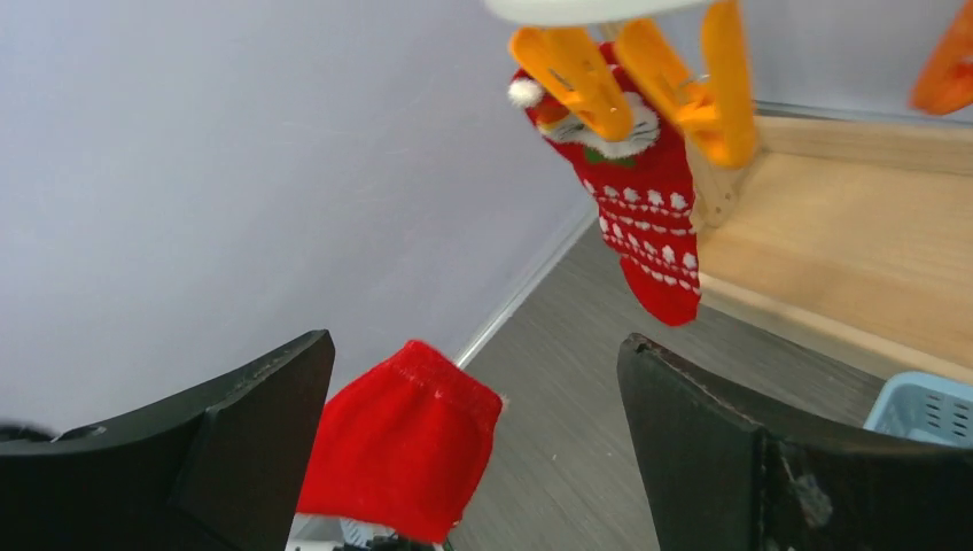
Query: Sliding the basket @ [924, 404] straight sideways out of the frame, which way is the longer trip, right or left?
A: left
B: right
Result: A: left
Query: With the gripper at the image centre, which of its sides is more likely to bump the basket @ [924, 404], right or left?
A: right
B: left
Result: A: right
